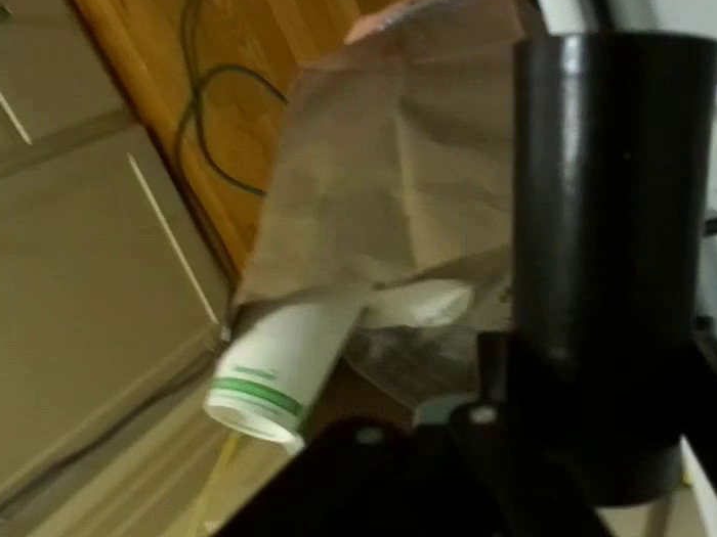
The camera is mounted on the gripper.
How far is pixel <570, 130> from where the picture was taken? approximately 13 cm
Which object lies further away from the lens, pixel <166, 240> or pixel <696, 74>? pixel <166, 240>
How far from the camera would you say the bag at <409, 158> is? approximately 52 cm
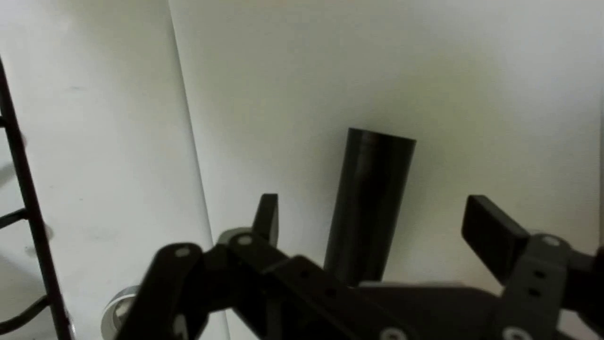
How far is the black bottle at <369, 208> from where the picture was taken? approximately 21 cm
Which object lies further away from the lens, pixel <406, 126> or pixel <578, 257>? pixel <406, 126>
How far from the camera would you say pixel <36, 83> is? approximately 21 cm
